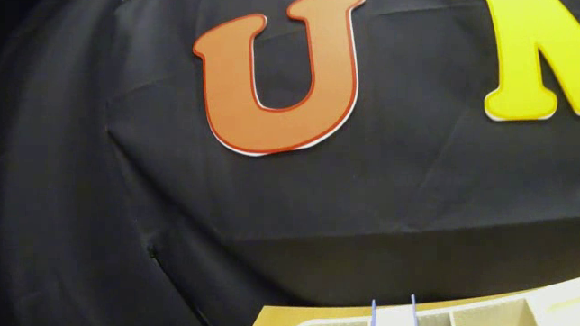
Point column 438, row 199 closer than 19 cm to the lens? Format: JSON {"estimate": false}
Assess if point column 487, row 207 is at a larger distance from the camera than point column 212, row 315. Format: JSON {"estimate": false}
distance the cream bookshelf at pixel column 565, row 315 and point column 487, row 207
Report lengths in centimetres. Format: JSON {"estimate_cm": 21.3}
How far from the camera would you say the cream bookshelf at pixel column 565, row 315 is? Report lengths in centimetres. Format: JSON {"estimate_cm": 12.7}
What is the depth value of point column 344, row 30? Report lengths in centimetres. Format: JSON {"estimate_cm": 35.8}
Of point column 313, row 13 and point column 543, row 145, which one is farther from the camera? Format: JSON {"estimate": "point column 313, row 13"}
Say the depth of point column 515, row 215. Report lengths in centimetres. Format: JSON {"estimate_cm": 29.9}
